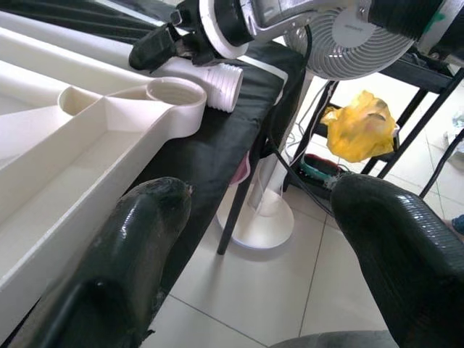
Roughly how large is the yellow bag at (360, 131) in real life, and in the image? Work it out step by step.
Real span ≈ 21.1 cm
Opposite edges: (351, 101), (368, 157)
Span in the image = √((368 − 351)² + (157 − 101)²) = 59 px
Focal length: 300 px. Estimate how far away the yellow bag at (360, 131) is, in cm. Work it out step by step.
Depth = focal length × real span / span in the image = 300 × 21.1 / 59 = 107.3 cm
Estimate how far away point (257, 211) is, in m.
1.160
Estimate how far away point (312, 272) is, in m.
1.027
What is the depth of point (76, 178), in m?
0.194
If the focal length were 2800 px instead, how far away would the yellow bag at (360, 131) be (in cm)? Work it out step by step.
Depth = focal length × real span / span in the image = 2800 × 21.1 / 59 = 1001.4 cm
